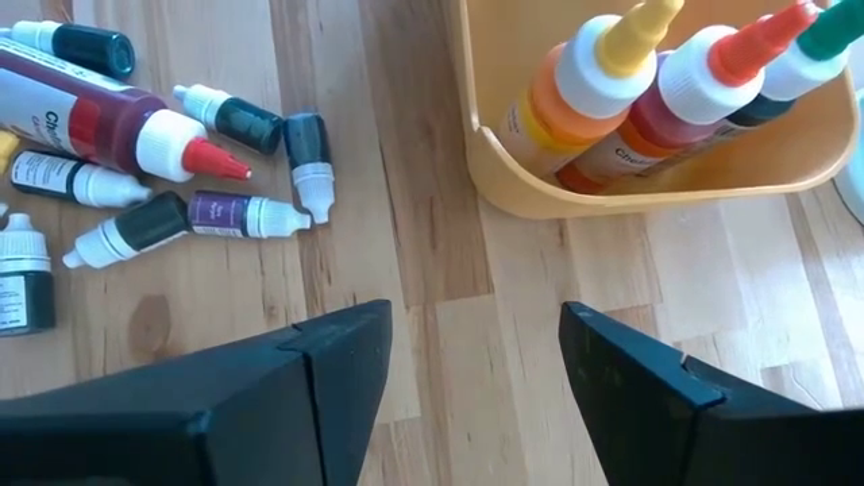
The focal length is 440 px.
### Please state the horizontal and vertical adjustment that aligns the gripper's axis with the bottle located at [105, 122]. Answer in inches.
Left by 5.4 inches and up by 1.6 inches.

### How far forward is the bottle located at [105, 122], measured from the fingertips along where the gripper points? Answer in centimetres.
Approximately 7.6 centimetres.

